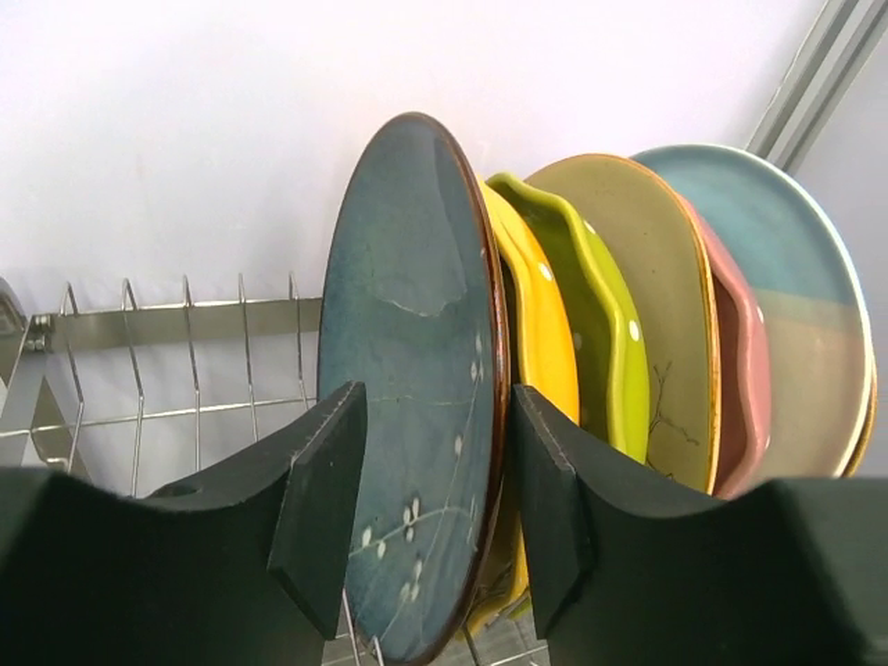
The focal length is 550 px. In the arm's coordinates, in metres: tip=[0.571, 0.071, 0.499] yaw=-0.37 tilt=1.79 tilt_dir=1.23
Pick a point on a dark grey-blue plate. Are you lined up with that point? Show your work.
Dark grey-blue plate: pixel (414, 326)
Where the gripper would land if it went straight down: (406, 557)
Offset right in the image ≈ -0.006 m
Offset up in the image ≈ 0.067 m
Image right, in the arm's axes = (cos(yaw), sin(yaw)) = (cos(-0.37), sin(-0.37)) = (0.932, -0.362)
Image up, in the arm's axes = (-sin(yaw), cos(yaw)) = (0.362, 0.932)
Move = offset right × image right + offset up × image up = -0.006 × (0.932, -0.362) + 0.067 × (0.362, 0.932) = (0.019, 0.065) m
Target = tip + move = (0.571, 0.071) + (0.019, 0.065) = (0.590, 0.136) m
Distance to move = √(0.019² + 0.065²) = 0.068 m
Lined up (within 0.02 m)? 0.068 ≥ 0.02, so no
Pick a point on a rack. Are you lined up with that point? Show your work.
Rack: pixel (50, 419)
Where the gripper would land if it went straight down: (406, 557)
Offset right in the image ≈ -0.203 m
Offset up in the image ≈ 0.106 m
Image right, in the arm's axes = (cos(yaw), sin(yaw)) = (cos(-0.37), sin(-0.37)) = (0.932, -0.362)
Image up, in the arm's axes = (-sin(yaw), cos(yaw)) = (0.362, 0.932)
Move = offset right × image right + offset up × image up = -0.203 × (0.932, -0.362) + 0.106 × (0.362, 0.932) = (-0.151, 0.172) m
Target = tip + move = (0.571, 0.071) + (-0.151, 0.172) = (0.420, 0.243) m
Distance to move = √((-0.151)² + 0.172²) = 0.229 m
Lined up (within 0.02 m)? 0.229 ≥ 0.02, so no
